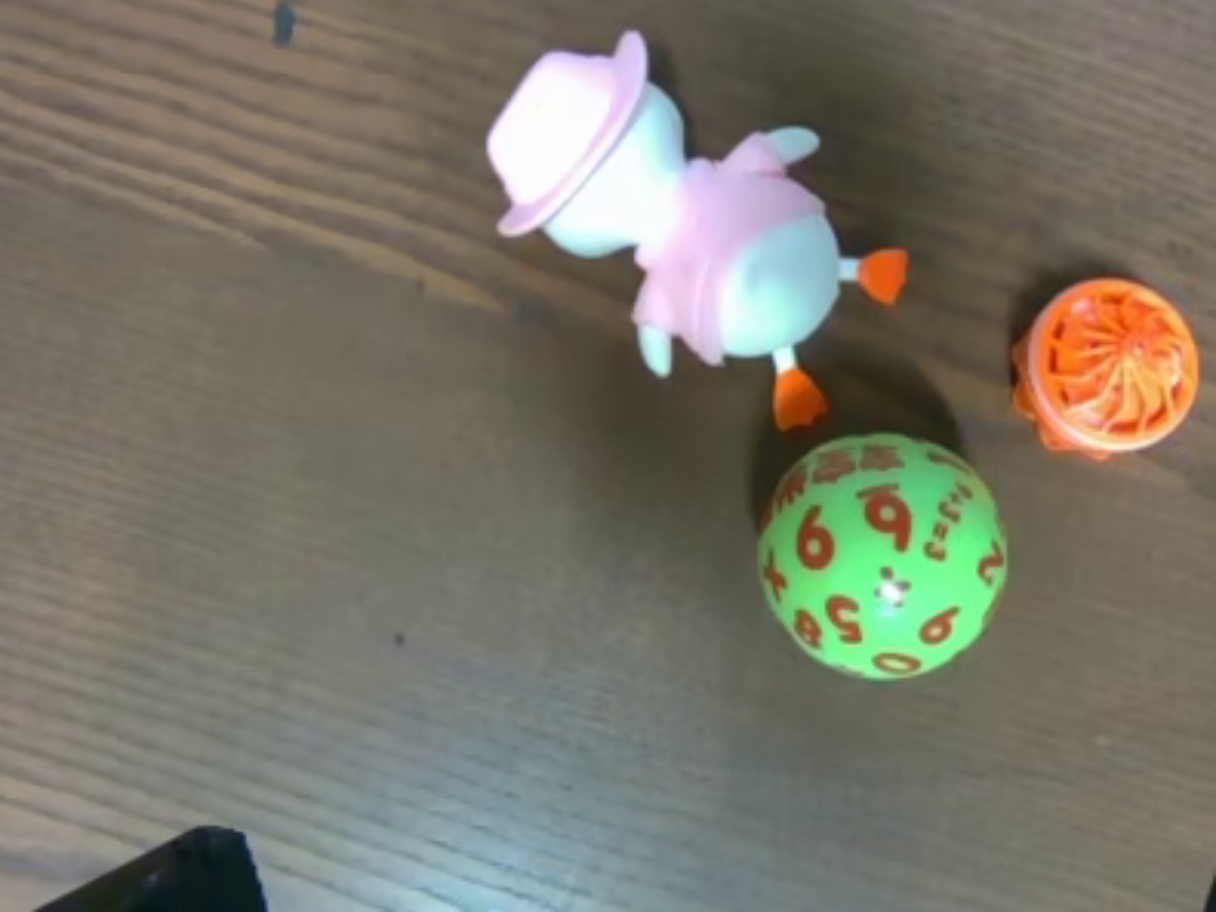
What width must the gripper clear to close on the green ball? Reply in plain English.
About 2.5 inches across.
